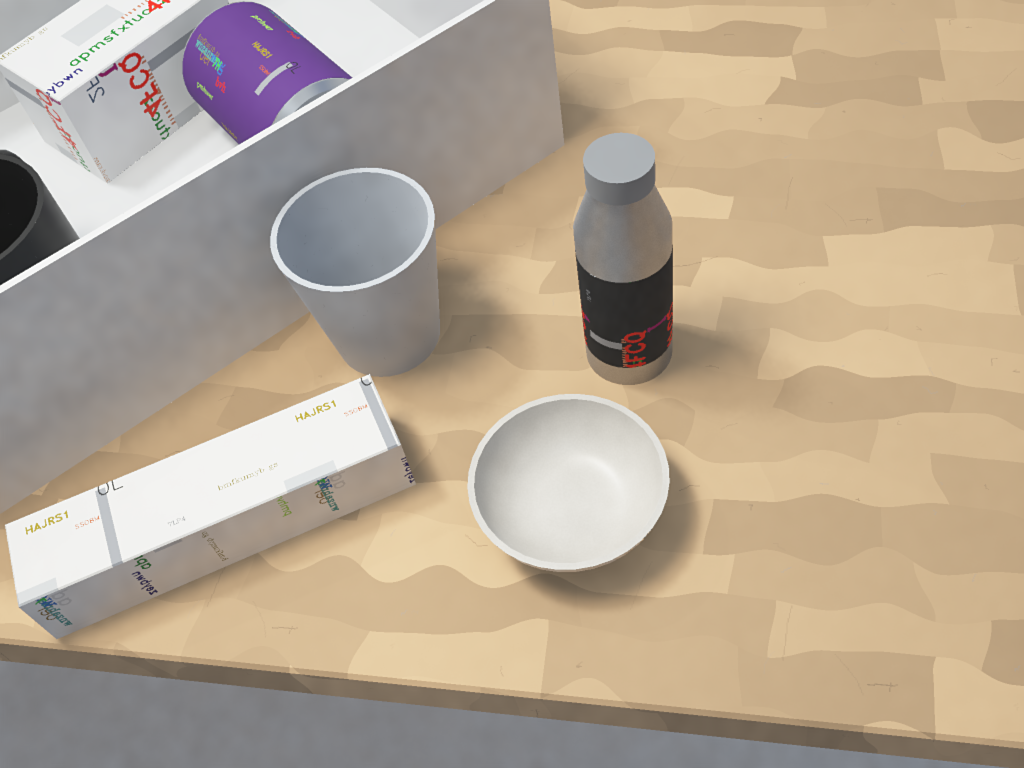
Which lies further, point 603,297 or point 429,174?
point 429,174

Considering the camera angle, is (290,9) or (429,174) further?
(290,9)

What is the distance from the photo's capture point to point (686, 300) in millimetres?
582

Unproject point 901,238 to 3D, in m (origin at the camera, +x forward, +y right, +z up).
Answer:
(0.589, 0.209, 0.078)

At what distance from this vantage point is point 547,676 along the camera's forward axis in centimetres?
47.4

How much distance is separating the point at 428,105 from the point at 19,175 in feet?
0.68

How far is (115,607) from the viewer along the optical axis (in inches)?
20.11

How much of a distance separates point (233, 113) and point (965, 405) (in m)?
0.42

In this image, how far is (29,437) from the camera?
53.7 centimetres

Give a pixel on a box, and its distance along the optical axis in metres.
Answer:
(205, 508), 0.498 metres

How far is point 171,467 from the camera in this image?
51.3 centimetres

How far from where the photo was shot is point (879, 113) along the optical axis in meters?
0.65

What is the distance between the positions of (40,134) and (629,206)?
440 millimetres

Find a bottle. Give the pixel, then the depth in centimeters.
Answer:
(624, 262), 47.9 centimeters

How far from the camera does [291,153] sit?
1.745 ft

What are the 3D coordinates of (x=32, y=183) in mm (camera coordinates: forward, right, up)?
(547, -239, 100)

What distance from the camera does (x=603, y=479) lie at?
0.52 metres

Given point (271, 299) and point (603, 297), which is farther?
point (271, 299)

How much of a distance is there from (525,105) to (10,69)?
12.20 inches
